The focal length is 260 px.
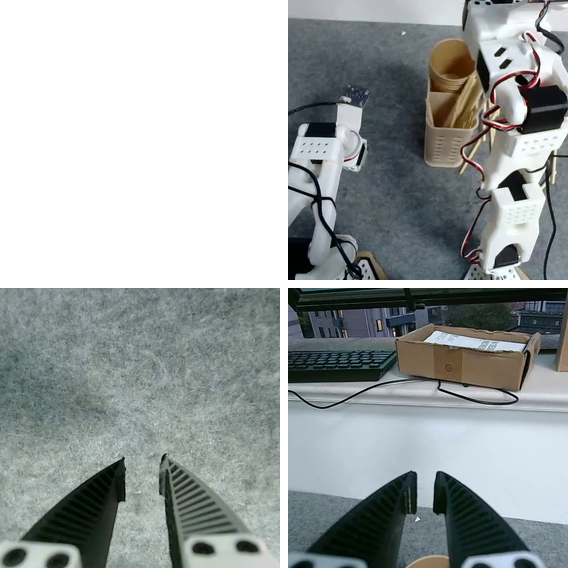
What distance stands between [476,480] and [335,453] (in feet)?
0.899

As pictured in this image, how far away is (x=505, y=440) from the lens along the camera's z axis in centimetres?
40.9

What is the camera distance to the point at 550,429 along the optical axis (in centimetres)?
38.0

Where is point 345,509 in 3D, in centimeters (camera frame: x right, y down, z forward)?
(-16.7, 16.5, 54.1)

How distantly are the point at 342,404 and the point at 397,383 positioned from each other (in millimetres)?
123

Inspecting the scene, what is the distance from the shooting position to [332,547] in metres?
0.080

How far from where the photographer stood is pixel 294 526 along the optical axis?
0.515 metres

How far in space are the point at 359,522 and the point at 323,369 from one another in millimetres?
357

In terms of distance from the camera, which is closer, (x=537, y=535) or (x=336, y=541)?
(x=336, y=541)

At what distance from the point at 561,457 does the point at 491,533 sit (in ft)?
1.192

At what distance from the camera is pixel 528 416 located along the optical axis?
379 mm

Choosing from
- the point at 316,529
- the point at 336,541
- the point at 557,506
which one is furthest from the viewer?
the point at 316,529

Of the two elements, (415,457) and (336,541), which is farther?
(415,457)

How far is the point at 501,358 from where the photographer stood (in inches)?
12.35

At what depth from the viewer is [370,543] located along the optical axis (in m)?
0.084

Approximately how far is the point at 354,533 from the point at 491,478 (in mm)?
393

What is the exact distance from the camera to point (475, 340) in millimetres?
404

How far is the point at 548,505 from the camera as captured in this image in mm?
453

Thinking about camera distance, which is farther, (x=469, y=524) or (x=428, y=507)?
(x=428, y=507)

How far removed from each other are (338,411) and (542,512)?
397 millimetres

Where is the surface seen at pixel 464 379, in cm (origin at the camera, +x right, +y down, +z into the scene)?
(4.9, -6.5, 35.2)

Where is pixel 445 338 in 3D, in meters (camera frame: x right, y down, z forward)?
(0.027, -0.138, 0.405)

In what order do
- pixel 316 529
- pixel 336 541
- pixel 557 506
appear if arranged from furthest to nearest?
pixel 316 529 > pixel 557 506 > pixel 336 541
